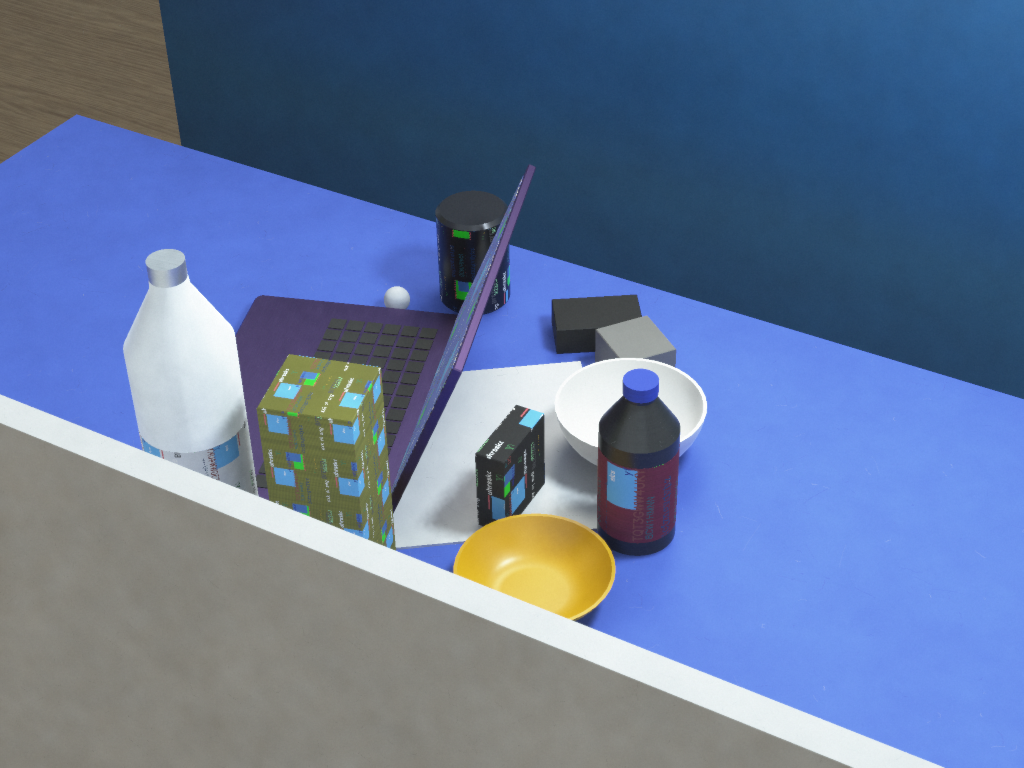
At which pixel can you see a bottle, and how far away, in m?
[638, 469], 1.446 m

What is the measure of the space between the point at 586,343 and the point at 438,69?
1.634 ft

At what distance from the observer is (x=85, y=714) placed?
1.150 meters

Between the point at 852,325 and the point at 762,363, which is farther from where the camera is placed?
the point at 852,325

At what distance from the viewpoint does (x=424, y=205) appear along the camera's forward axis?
2.204m

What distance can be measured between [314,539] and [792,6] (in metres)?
1.057

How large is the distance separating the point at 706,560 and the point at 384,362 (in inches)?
15.73

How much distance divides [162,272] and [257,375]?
1.279 ft

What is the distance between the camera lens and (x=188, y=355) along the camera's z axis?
134.2cm

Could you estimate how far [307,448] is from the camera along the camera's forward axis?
1343mm

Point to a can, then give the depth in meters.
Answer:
(469, 246), 1.742 meters

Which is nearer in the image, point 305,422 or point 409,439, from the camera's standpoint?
point 305,422

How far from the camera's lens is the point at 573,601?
1.462 meters

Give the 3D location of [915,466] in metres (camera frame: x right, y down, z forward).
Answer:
(0.370, 0.076, 1.597)

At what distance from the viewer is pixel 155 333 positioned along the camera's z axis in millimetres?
1339

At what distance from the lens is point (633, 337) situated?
1684mm

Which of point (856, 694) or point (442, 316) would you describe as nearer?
point (856, 694)

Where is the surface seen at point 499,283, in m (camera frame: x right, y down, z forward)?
(-0.013, -0.103, 1.782)

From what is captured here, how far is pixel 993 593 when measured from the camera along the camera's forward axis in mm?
1466
